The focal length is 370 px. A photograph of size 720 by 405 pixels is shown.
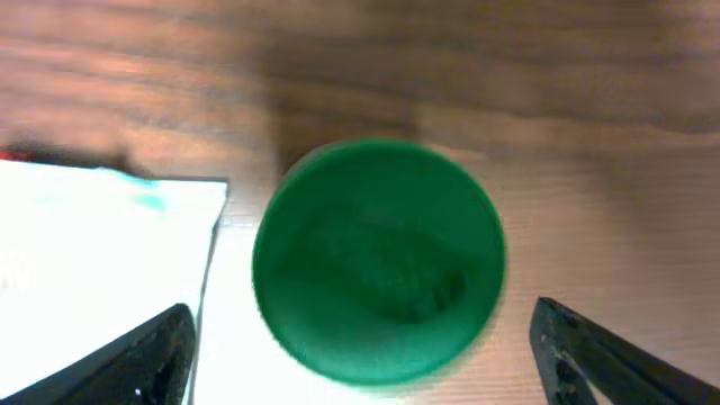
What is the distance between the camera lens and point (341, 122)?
0.560ft

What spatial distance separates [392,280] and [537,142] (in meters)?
0.133

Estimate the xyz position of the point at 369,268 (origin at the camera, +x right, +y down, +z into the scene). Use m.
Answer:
(0.003, 0.017, 0.092)

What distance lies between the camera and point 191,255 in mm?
170

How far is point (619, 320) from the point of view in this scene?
0.203 metres

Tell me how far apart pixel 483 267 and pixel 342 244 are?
0.123 ft

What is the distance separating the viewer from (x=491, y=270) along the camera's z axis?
9.6cm

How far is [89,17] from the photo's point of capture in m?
0.152

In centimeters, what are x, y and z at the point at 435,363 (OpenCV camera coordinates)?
(2.1, 4.3, 9.7)

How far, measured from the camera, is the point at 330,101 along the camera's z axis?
0.555 ft

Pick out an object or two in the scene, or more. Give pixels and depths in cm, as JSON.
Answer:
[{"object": "green-lidded jar", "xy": [378, 258], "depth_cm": 9.2}]

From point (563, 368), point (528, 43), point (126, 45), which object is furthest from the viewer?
point (528, 43)

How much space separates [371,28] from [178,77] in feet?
0.293

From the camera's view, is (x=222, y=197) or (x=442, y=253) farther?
(x=222, y=197)

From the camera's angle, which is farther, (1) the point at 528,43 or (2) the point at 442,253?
(1) the point at 528,43

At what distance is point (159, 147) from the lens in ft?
0.533

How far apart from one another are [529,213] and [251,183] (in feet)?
0.460

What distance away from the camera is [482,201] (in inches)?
3.72
